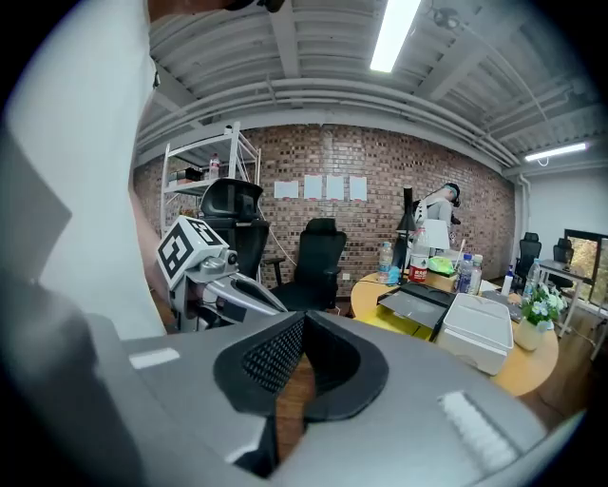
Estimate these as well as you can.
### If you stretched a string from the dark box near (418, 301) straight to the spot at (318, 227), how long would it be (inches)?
That's roughly 44 inches.

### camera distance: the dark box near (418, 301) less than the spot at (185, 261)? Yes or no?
no

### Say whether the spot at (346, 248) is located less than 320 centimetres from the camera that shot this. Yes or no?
yes

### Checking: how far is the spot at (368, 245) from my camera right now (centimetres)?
169 centimetres.

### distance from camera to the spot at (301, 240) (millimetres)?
Roughly 1512 millimetres from the viewpoint.

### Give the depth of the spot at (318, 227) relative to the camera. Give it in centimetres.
Somewhere near 141 centimetres.

